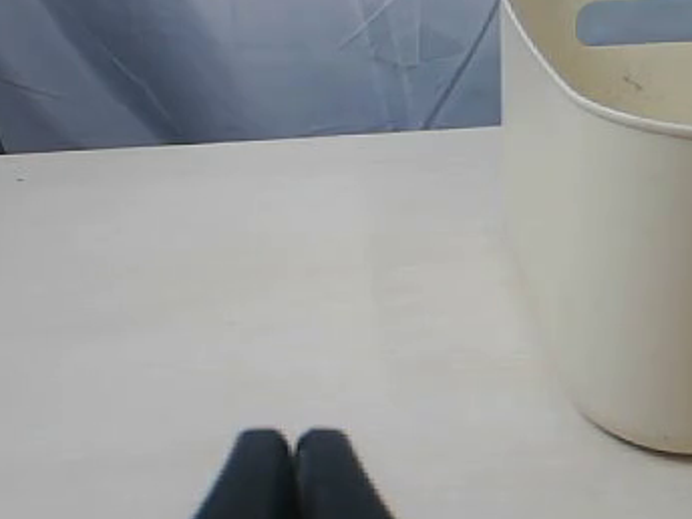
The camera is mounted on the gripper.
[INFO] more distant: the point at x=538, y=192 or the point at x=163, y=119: point at x=163, y=119
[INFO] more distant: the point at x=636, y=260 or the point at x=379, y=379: point at x=379, y=379
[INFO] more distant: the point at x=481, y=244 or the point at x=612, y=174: point at x=481, y=244
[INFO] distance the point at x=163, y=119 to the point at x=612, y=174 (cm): 62.8
